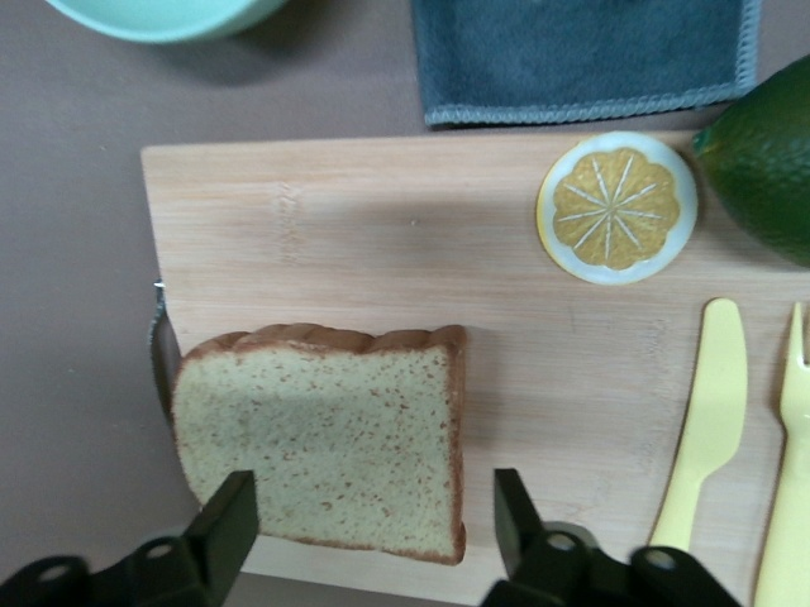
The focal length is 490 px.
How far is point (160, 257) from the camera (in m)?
0.235
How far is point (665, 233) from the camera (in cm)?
18.7
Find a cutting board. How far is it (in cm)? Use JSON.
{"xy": [367, 234], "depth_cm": 21.3}
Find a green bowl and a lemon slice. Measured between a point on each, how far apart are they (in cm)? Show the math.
Green bowl: at (153, 22), depth: about 18.1 cm
Lemon slice: at (616, 201), depth: about 18.7 cm
Offset in the image plane: about 18.7 cm
Depth offset = 18.7 - 18.1 = 0.6 cm
Distance = sqrt(offset in the image plane^2 + depth offset^2) = sqrt(18.7^2 + 0.6^2) = 18.7 cm
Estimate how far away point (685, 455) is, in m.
0.214
